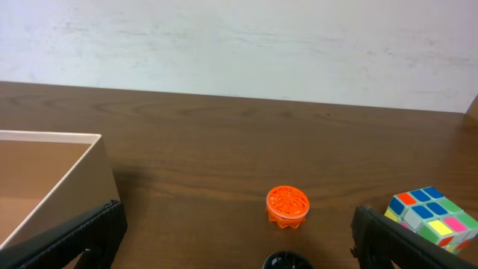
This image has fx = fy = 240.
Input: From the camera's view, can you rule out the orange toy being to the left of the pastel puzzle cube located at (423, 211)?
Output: No
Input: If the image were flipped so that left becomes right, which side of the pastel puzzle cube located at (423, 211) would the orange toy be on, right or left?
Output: Right
